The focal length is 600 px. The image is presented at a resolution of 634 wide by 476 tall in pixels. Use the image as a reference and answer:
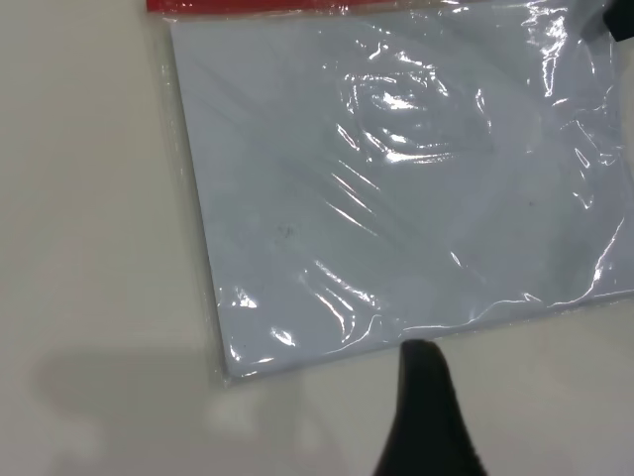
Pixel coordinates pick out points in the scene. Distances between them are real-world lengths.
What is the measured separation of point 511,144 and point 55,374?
0.997 feet

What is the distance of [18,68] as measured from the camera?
1.144 ft

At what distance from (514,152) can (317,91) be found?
0.439ft

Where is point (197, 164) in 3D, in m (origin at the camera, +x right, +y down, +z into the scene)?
(-0.076, -0.049, 0.364)

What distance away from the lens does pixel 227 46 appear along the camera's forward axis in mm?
372

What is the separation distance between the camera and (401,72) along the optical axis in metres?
0.40

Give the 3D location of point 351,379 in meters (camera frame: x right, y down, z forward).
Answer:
(0.016, 0.079, 0.360)

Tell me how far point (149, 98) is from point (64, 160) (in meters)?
0.06

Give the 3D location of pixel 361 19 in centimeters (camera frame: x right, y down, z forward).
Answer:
(2.4, -14.3, 38.7)

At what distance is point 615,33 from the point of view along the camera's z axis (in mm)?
420

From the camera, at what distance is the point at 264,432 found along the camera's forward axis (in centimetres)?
34.1

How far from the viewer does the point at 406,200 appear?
14.84 inches

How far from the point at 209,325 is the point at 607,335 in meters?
0.26

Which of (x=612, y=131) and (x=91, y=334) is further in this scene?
(x=612, y=131)

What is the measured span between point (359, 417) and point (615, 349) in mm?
185

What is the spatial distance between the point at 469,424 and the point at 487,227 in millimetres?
123

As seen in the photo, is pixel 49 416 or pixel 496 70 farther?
pixel 496 70

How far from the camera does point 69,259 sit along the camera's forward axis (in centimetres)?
33.5

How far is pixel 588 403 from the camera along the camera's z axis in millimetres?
395

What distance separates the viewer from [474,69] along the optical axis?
400 millimetres
